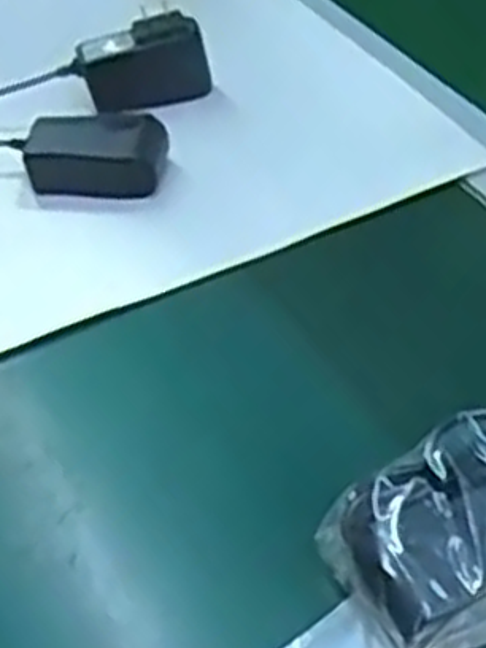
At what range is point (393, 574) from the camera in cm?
37.3

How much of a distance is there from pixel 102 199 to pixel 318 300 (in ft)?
0.458

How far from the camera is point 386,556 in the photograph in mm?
375

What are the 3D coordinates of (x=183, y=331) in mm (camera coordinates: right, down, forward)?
(-28, 4, 550)

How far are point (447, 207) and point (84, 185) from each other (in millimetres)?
193

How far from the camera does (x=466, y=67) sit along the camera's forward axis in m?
1.862

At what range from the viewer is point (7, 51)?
836 millimetres

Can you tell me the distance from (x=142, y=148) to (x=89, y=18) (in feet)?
0.892

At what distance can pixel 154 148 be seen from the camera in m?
0.616

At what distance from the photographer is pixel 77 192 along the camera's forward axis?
0.614m

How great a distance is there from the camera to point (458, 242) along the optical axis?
0.604m

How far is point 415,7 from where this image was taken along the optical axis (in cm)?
179.3

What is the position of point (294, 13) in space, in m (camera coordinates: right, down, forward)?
(0.032, -0.186, 0.686)

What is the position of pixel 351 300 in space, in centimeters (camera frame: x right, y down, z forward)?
(5.9, -1.2, 59.4)

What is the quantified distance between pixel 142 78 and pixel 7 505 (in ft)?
1.042

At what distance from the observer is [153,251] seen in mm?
757

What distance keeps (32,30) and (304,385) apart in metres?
0.386

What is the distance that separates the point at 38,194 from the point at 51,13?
0.265 meters
